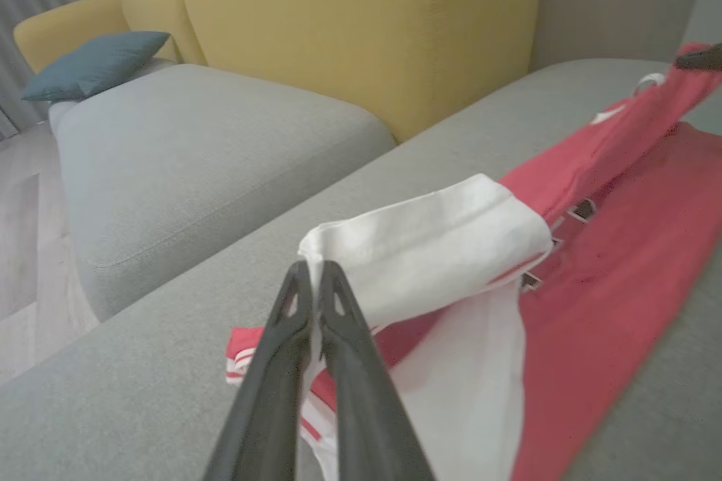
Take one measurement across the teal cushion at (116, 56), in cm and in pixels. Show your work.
Actual size ≈ 65.1 cm
Edges: (22, 97), (170, 34)
Size in the image = √((170 - 22)² + (97 - 34)²) = 161 px
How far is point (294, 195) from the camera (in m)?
0.535
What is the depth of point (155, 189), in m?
0.524
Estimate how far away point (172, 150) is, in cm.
59.9
